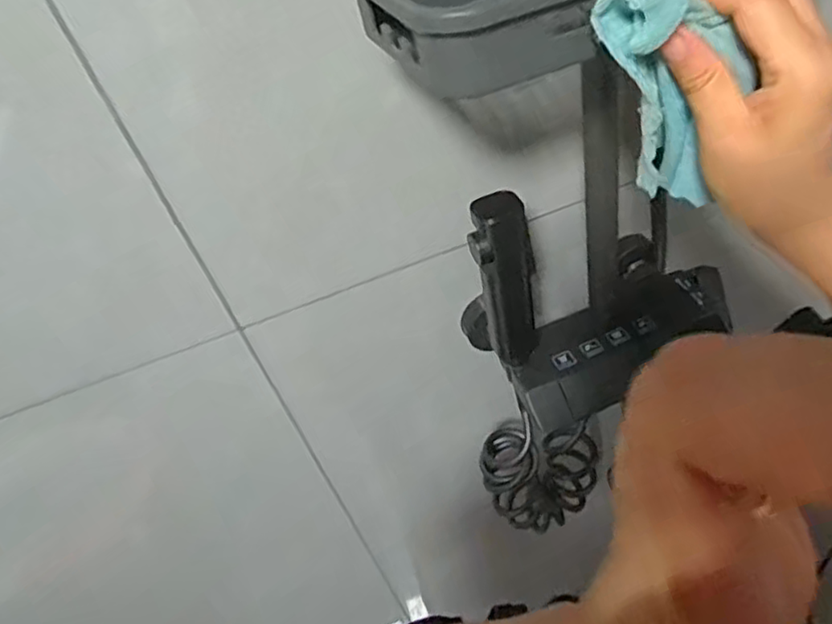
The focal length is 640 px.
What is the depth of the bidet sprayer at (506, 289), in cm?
46.5
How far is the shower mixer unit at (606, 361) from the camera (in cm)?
53.7
